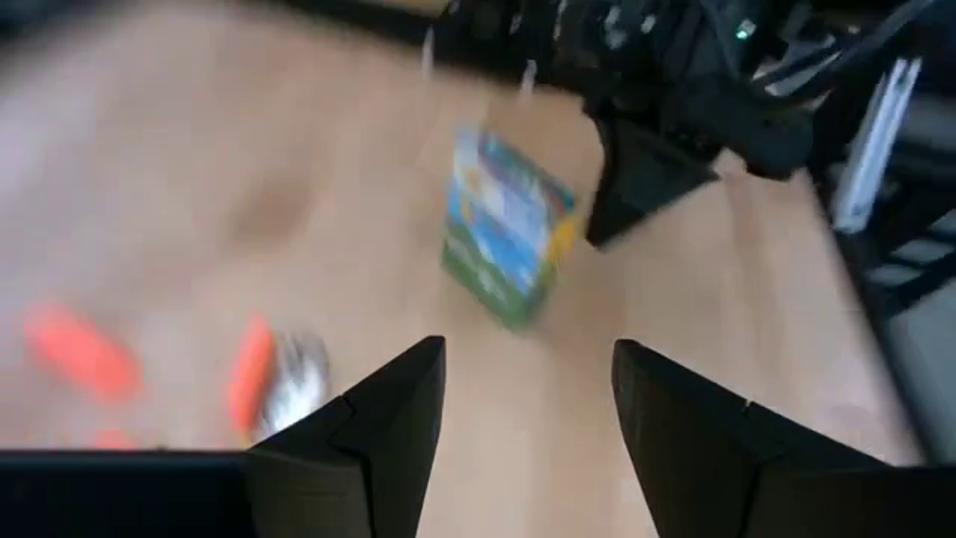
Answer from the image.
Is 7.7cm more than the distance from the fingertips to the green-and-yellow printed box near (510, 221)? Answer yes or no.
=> No.
